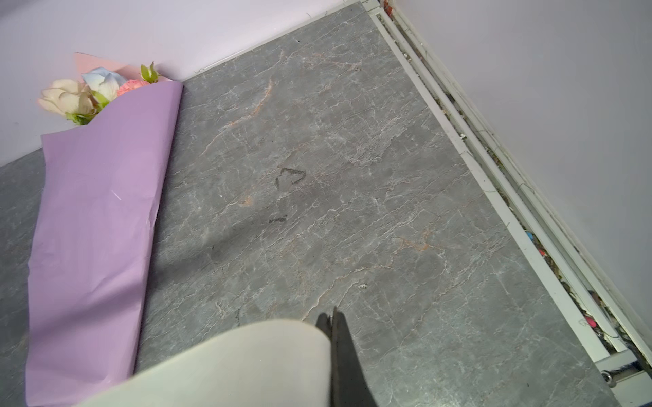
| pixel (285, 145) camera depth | 37cm |
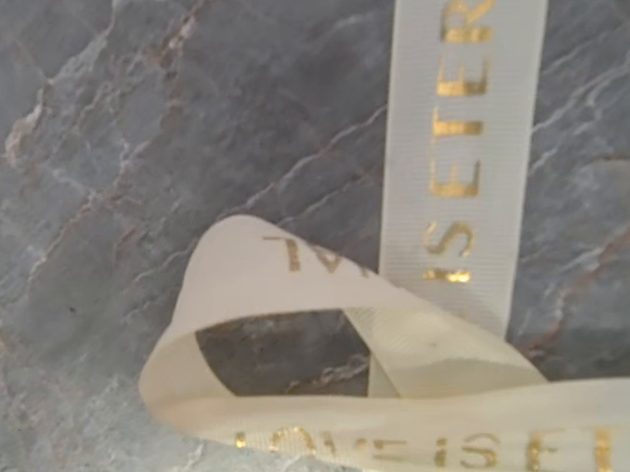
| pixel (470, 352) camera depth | 11cm |
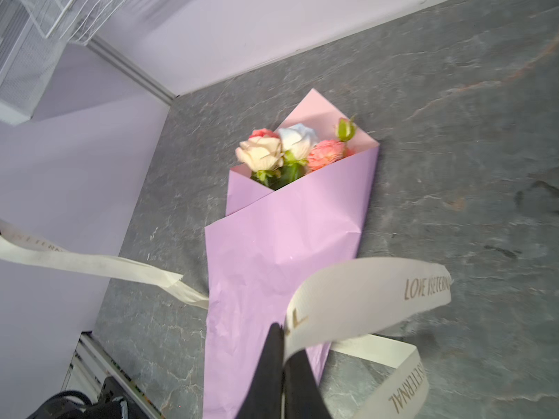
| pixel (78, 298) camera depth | 67cm |
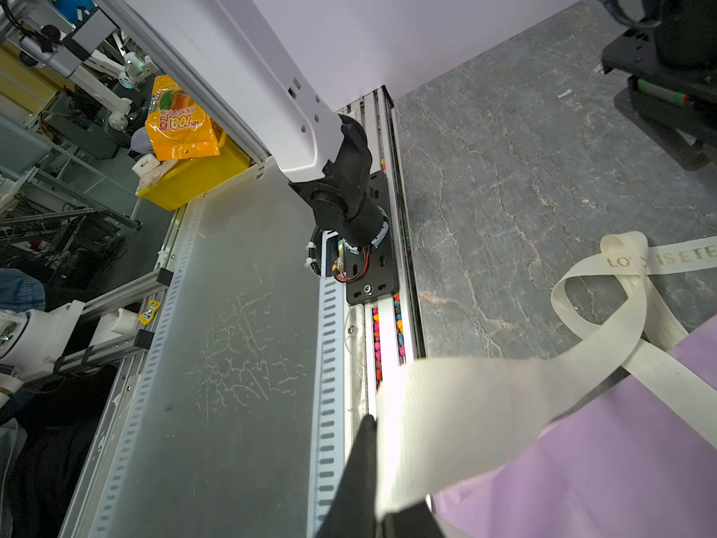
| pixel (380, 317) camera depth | 37cm |
